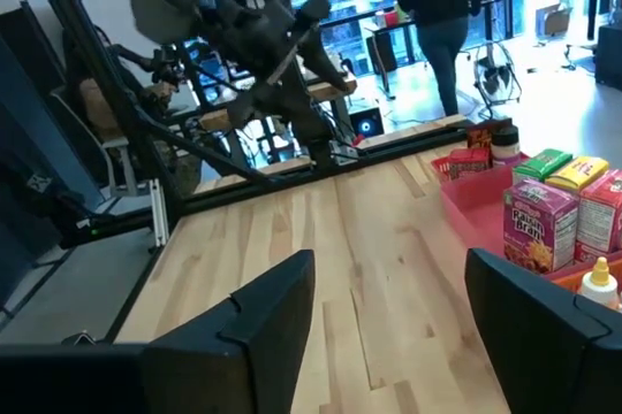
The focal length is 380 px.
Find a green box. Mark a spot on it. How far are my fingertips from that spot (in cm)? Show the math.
Where the fingertips would meet: at (399, 268), depth ~ 10.9 cm
Green box: at (540, 166), depth ~ 47.3 cm
Forward = object depth - fingertip depth = 47.3 - 10.9 = 36.4 cm
Right of the fingertips ~ 21.5 cm
Down from the fingertips ~ -6.7 cm
Straight-line distance = sqrt(forward**2 + right**2 + down**2) = sqrt(36.4**2 + 21.5**2 + (-6.7)**2) = 42.8 cm
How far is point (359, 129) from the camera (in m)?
2.561
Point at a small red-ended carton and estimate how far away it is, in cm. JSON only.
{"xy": [614, 197], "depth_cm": 39.0}
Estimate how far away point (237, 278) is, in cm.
62.5
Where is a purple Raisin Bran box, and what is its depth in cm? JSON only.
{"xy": [540, 207], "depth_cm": 40.8}
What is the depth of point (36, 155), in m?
2.838
